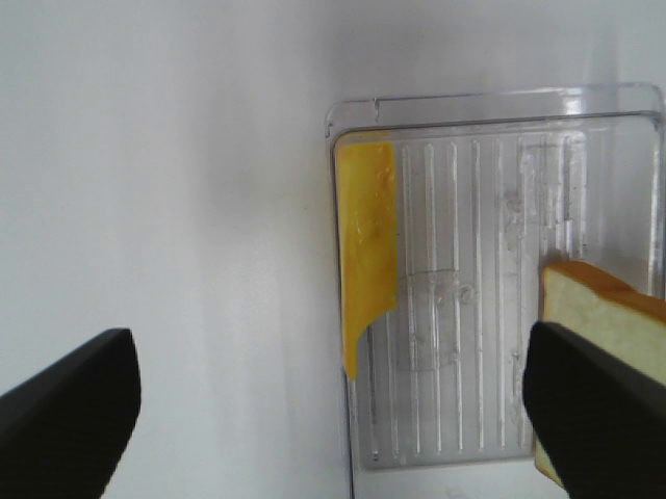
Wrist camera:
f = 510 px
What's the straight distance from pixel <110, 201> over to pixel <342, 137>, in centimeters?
11.5 cm.
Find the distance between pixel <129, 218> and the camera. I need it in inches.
9.8 in.
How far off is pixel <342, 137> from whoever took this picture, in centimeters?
24.6 cm.
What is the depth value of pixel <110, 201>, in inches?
9.7 in.
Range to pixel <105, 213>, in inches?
9.7 in.
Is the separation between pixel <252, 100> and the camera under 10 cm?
No.
